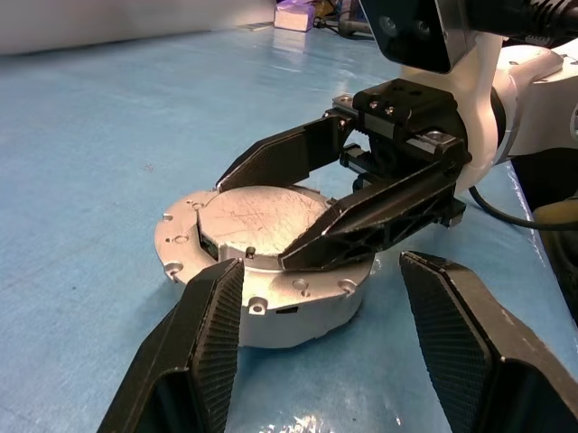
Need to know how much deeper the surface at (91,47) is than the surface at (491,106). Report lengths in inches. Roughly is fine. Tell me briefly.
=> Estimated 14 in.
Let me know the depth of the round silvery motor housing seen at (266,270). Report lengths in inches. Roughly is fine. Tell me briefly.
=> Approximately 5 in.
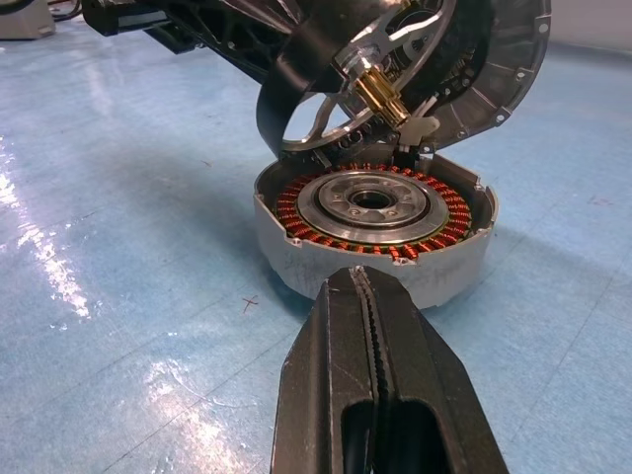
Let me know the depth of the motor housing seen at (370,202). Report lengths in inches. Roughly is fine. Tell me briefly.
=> Approximately 6 in.
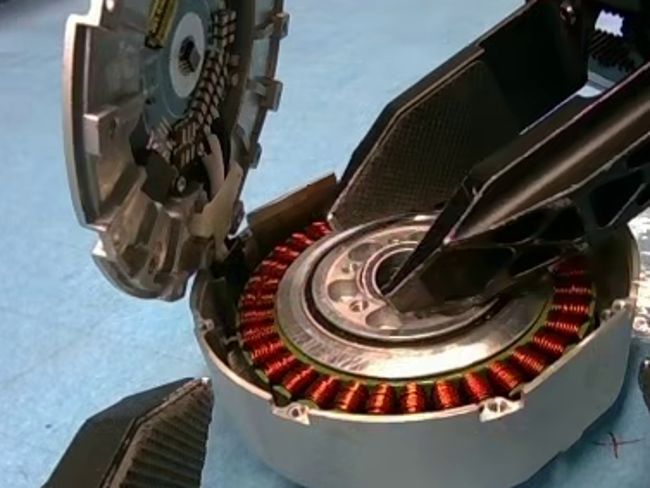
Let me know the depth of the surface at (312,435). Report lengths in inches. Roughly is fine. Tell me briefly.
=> Approximately 4 in.
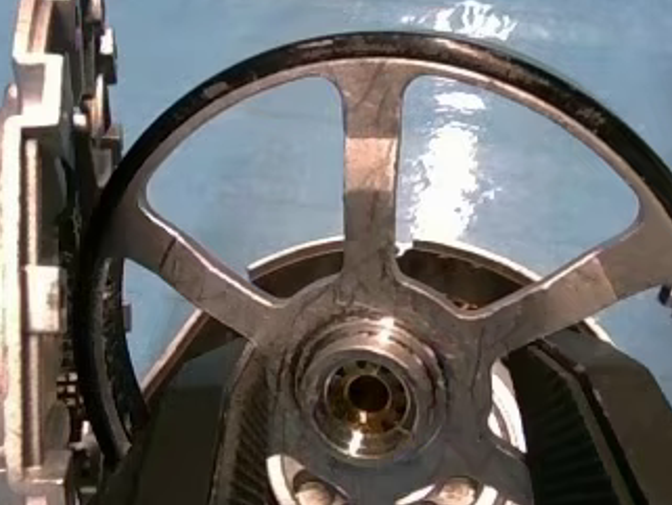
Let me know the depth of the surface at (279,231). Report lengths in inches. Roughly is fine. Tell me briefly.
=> Approximately 9 in.
